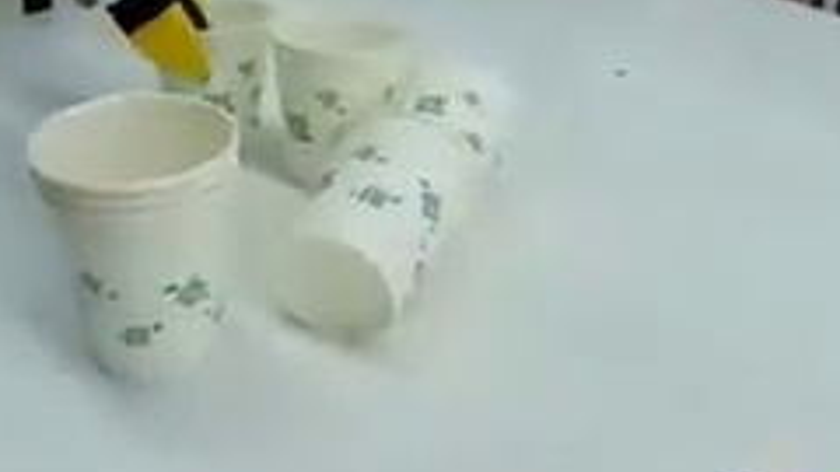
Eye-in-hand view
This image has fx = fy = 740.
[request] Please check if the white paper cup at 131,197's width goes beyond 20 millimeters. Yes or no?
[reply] yes
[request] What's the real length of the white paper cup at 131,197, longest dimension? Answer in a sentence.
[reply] The maximum extent of the white paper cup at 131,197 is roughly 110 millimeters.
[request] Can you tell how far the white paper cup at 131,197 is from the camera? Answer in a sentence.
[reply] The white paper cup at 131,197 lies at roughly 232 millimeters from the camera.
